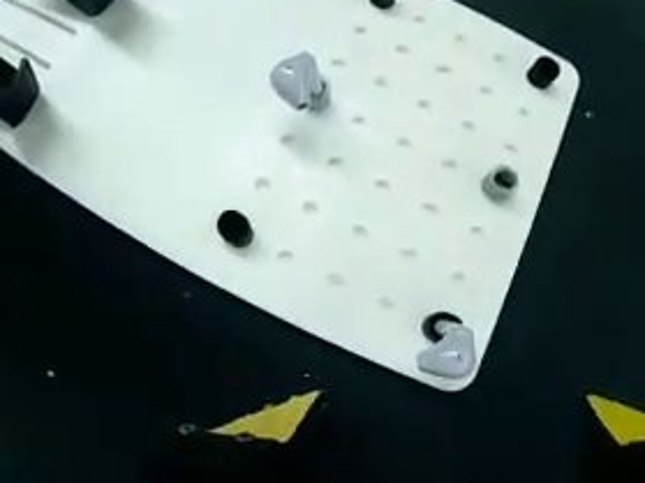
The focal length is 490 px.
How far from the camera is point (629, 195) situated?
0.19 meters

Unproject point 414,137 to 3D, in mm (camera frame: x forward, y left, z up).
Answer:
(187, -36, 41)

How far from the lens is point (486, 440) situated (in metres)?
0.17

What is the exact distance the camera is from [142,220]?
0.18 m

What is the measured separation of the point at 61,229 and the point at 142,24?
3.73 inches

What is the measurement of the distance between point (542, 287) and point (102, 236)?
0.18 metres

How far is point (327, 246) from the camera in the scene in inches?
6.97

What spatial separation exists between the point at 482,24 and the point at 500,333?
0.14m

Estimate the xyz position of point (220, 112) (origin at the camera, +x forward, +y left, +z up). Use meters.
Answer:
(0.187, 0.042, 0.050)

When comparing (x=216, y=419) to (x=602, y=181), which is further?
(x=602, y=181)

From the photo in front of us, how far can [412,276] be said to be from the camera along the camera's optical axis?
0.574 feet

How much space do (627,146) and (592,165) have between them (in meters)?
0.03

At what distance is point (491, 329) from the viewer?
17.2cm

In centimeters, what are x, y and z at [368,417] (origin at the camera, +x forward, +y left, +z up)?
(17.1, -1.5, -6.4)

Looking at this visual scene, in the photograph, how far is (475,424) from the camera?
171 mm

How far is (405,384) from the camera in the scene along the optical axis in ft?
0.57

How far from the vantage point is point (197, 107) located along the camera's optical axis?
0.19 meters

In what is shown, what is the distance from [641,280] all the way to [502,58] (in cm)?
12.0

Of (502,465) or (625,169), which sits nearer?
(502,465)

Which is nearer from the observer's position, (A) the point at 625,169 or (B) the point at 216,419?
(B) the point at 216,419

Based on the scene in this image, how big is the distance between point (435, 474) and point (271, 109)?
0.15m
